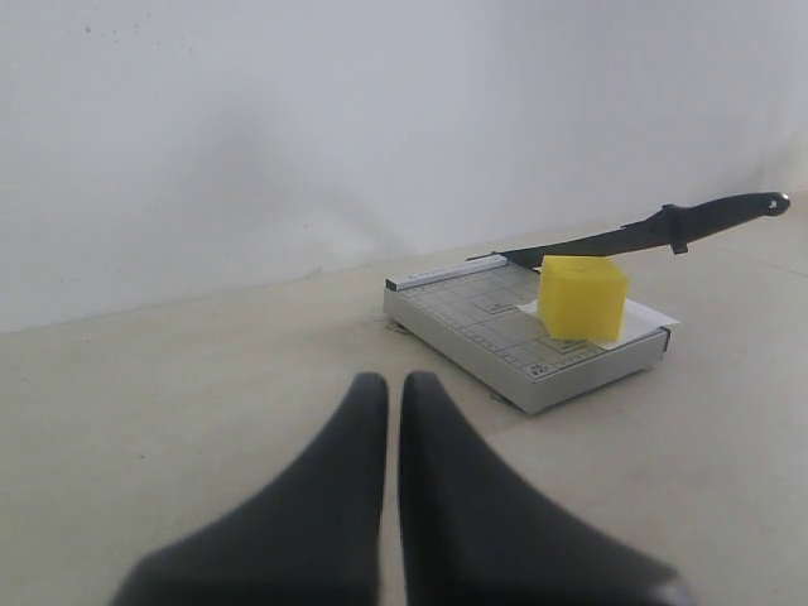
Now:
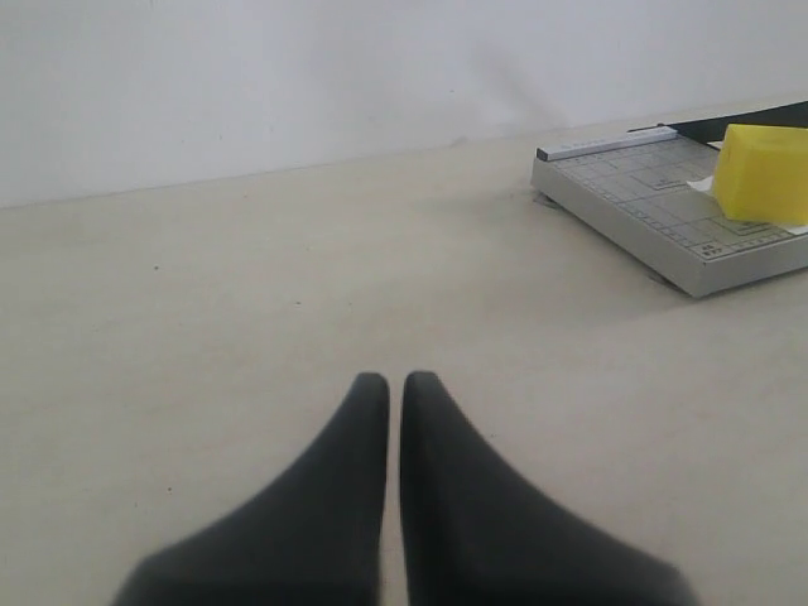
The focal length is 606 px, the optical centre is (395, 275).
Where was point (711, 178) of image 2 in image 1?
[536, 301]
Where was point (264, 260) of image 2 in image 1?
[106, 411]
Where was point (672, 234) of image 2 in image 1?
[506, 356]
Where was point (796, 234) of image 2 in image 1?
[608, 349]
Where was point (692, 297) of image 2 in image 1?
[528, 414]
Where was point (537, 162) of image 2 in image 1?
[387, 291]
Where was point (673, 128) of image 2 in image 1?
[504, 255]
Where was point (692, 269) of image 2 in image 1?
[525, 388]
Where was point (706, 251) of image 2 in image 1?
[534, 371]
